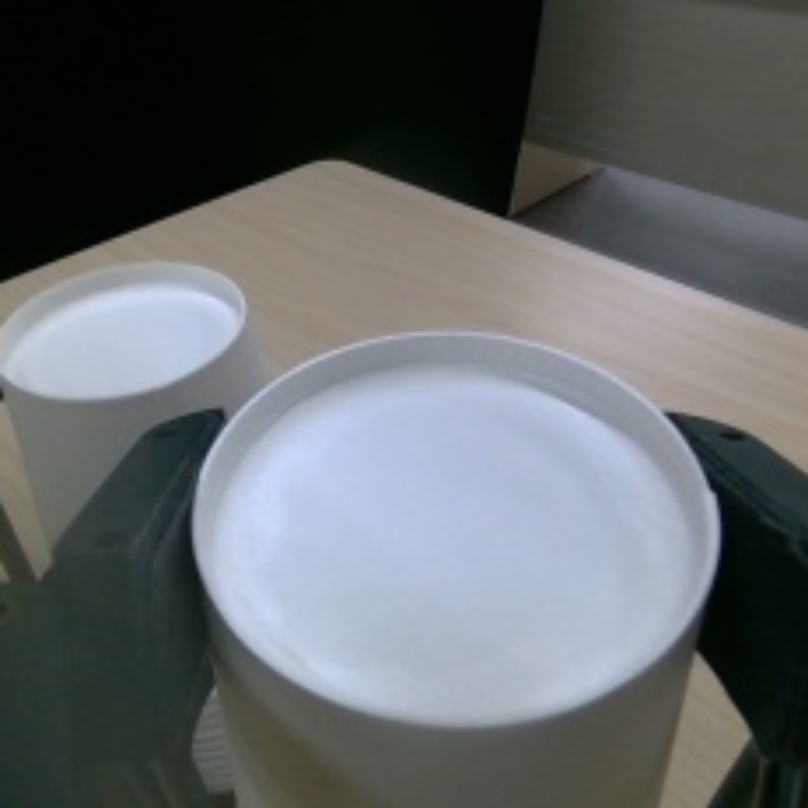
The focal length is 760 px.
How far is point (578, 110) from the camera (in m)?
1.584
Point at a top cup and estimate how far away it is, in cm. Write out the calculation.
Location: (452, 543)
Edges: (204, 585), (711, 585)
Apparent span = 711 - 204 = 507 px
Actual span ~ 4.9 cm
Distance = focal length * actual span / apparent span = 760 * 4.9 / 507 = 7.3 cm
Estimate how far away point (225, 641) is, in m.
0.074
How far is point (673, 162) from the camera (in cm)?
150.4
